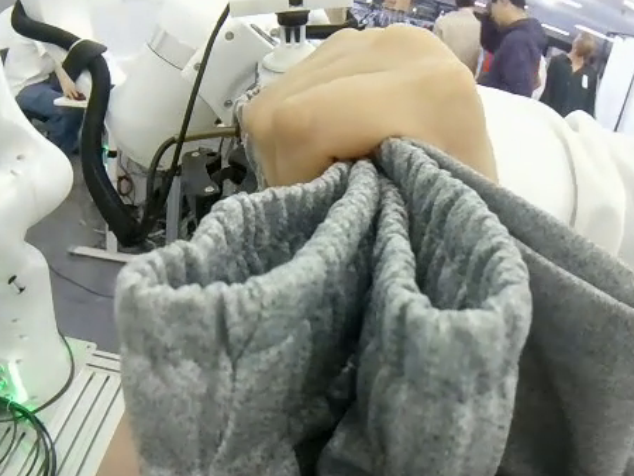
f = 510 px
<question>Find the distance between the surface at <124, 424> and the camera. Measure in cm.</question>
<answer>Along the camera's viewing axis, the surface at <124, 424> is 58.1 centimeters out.</answer>
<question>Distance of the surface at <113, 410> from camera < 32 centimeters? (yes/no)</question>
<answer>no</answer>
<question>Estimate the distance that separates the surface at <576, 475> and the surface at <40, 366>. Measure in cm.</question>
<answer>Taking depth into account, the surface at <576, 475> and the surface at <40, 366> are 82.1 centimeters apart.</answer>
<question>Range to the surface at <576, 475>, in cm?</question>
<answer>The surface at <576, 475> sits 9.1 centimeters from the camera.</answer>
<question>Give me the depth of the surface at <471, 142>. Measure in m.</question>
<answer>The depth of the surface at <471, 142> is 0.153 meters.</answer>
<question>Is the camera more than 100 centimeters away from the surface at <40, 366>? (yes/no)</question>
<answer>no</answer>
